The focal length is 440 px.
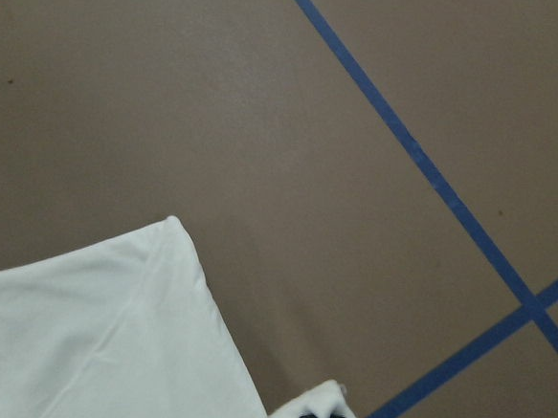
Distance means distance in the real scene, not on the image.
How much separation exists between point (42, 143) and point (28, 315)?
0.115 metres

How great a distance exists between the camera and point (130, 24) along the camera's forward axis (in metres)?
0.329

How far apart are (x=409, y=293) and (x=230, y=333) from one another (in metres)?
0.114

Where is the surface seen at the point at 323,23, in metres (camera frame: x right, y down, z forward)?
(0.033, -0.137, 0.324)

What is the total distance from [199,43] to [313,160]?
123 mm

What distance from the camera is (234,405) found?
0.848 ft

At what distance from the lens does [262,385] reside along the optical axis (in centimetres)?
26.5

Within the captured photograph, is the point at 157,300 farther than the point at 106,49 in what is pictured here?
No

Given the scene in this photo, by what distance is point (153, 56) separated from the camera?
322 mm

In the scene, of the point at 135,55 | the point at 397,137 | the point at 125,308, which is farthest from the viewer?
the point at 135,55

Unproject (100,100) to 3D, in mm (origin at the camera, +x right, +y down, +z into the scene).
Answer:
(-126, -77, 314)

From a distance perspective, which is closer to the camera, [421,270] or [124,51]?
[421,270]

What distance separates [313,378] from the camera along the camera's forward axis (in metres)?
0.265

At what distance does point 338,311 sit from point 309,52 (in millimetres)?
183

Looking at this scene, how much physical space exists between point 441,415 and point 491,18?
0.907 feet

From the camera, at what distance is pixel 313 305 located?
10.85 inches

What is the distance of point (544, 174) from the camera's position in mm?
292

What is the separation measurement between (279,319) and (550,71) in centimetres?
25.8

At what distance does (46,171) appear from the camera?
0.992 ft

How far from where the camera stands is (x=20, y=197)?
298 mm

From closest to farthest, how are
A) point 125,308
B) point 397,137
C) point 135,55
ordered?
point 125,308
point 397,137
point 135,55

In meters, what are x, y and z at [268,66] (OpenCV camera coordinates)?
(-0.008, -0.103, 0.317)

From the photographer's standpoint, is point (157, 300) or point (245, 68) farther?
point (245, 68)
